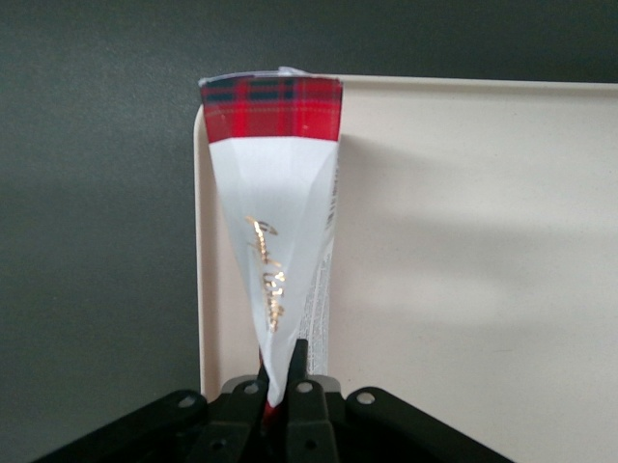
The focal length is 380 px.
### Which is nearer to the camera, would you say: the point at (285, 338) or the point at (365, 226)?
The point at (285, 338)

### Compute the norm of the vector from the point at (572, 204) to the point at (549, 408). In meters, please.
0.134 meters

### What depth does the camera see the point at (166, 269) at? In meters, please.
0.235 meters

